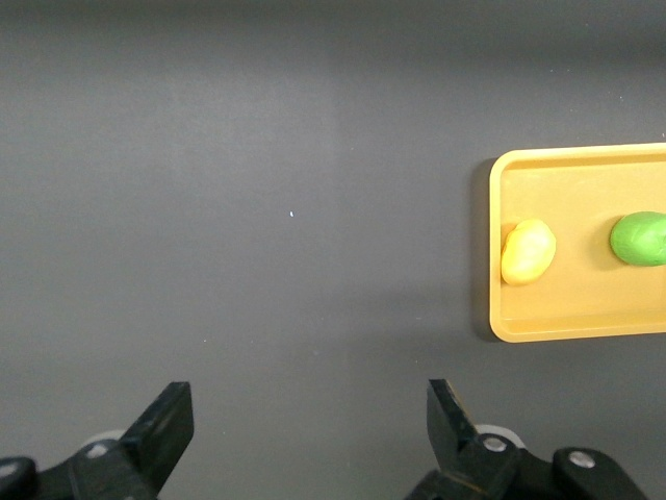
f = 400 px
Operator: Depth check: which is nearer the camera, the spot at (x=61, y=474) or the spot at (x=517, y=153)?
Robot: The spot at (x=61, y=474) is closer to the camera.
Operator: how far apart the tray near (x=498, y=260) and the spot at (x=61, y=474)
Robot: Close to 0.534 m.
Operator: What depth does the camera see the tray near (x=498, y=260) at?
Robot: Around 0.547 m.
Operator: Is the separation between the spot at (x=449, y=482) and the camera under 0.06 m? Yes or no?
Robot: no
